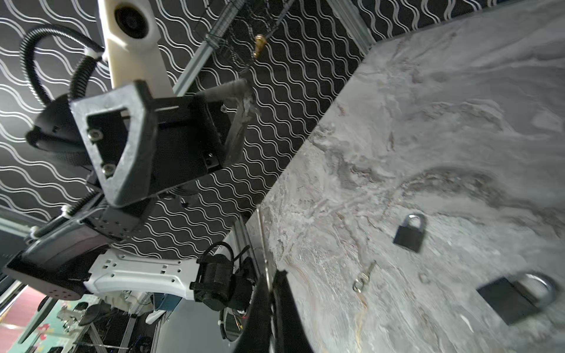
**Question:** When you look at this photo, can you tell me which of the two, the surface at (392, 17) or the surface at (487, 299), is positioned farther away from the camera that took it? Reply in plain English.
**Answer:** The surface at (392, 17) is deeper.

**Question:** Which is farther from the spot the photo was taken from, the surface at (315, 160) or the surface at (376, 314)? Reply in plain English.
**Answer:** The surface at (315, 160) is further.

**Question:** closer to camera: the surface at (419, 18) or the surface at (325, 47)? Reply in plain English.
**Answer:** Should be the surface at (419, 18).

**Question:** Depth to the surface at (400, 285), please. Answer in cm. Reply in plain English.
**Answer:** Somewhere near 27 cm.

